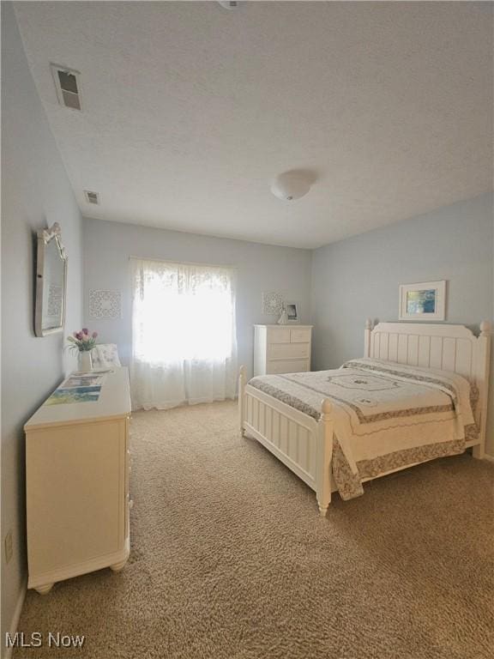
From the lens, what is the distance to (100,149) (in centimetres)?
205

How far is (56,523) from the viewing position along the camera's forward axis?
1311 millimetres

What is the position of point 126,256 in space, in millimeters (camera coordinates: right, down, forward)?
(-1632, -993, 3719)

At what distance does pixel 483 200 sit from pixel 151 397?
4.45 meters

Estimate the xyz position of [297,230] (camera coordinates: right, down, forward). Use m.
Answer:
(0.71, -1.40, 3.89)

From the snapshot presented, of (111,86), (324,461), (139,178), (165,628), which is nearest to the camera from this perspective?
(165,628)

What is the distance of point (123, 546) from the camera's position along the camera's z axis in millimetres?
1451

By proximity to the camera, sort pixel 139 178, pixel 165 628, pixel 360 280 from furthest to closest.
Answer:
pixel 360 280
pixel 139 178
pixel 165 628

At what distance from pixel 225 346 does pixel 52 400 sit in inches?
113

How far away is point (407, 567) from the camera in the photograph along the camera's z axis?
149 cm

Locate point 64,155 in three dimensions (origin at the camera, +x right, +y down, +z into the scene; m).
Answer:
(-1.41, -1.34, 2.12)

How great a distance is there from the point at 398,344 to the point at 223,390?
257 centimetres

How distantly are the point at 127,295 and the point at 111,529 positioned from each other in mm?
2911

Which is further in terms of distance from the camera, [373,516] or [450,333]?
[450,333]

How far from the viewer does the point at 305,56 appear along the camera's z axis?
1289 millimetres

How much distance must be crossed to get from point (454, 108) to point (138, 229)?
3.47m

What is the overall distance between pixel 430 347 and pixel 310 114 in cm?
263

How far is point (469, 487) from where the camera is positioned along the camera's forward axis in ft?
7.21

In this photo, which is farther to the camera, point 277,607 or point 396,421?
point 396,421

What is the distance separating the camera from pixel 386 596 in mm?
1333

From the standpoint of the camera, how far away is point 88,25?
116 centimetres

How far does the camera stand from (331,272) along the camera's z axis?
459cm
